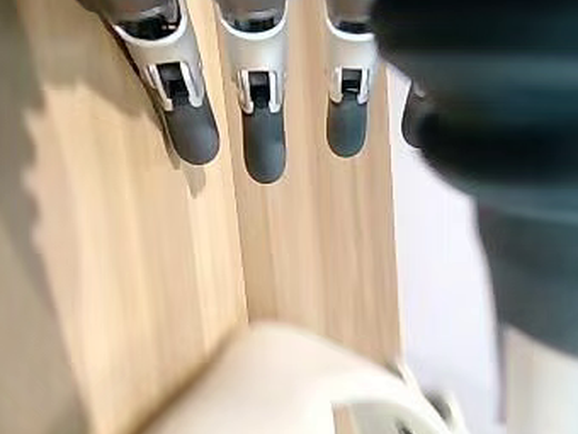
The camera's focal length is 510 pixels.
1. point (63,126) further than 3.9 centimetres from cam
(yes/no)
Yes
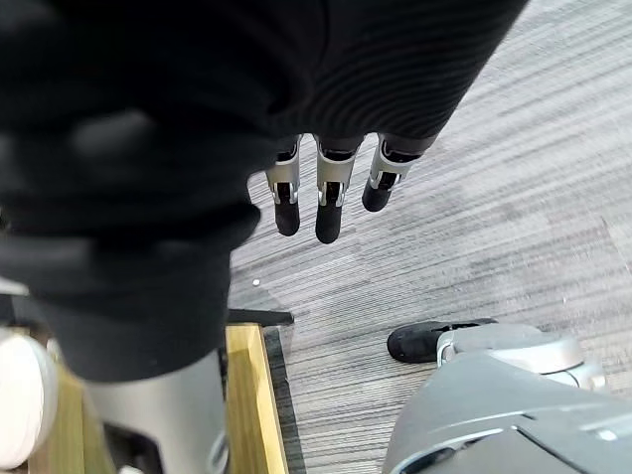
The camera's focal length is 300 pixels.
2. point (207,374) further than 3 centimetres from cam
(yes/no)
Yes
